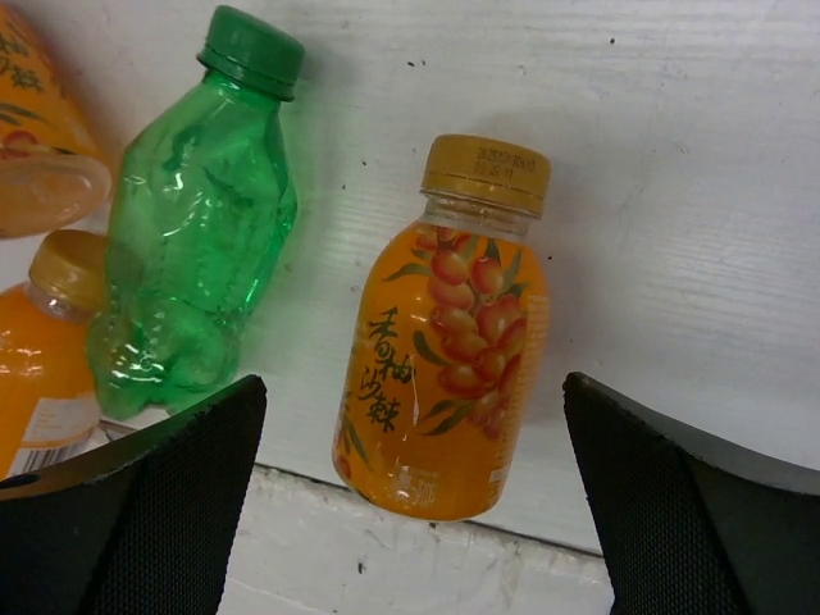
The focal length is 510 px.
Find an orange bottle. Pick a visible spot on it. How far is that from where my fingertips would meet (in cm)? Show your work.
Where the fingertips would meet: pixel (415, 376), depth ≈ 14.9 cm
Orange bottle: pixel (442, 347), depth ≈ 14.1 cm
Ahead = object depth − fingertip depth = 14.1 − 14.9 = -0.8 cm
Right of the fingertips ≈ 0.8 cm
Down from the fingertips ≈ -0.9 cm
Distance = √(ahead² + right² + down²) = √((-0.8)² + 0.8² + (-0.9)²) = 1.4 cm
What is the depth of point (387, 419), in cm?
14.6
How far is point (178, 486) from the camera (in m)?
0.094
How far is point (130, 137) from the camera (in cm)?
21.9
